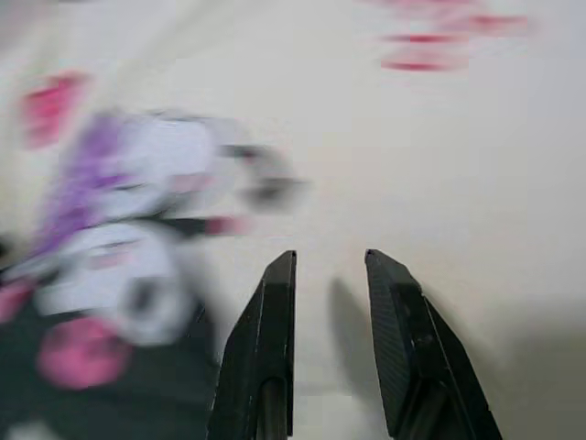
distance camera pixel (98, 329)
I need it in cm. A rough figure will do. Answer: Around 17 cm.
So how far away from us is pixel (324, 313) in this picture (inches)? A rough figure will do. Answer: Around 5 in.
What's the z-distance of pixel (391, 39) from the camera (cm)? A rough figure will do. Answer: Its depth is about 18 cm.
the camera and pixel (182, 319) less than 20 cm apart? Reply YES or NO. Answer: YES.
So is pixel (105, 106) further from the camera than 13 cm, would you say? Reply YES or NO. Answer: YES.
